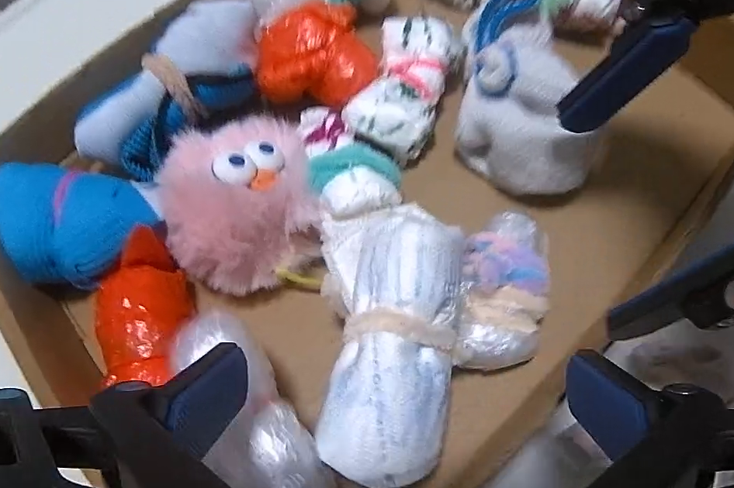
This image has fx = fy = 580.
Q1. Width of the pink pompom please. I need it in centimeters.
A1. Around 5.3 cm.

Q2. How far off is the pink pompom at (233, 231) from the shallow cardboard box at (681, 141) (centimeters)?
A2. Around 20.3 cm.

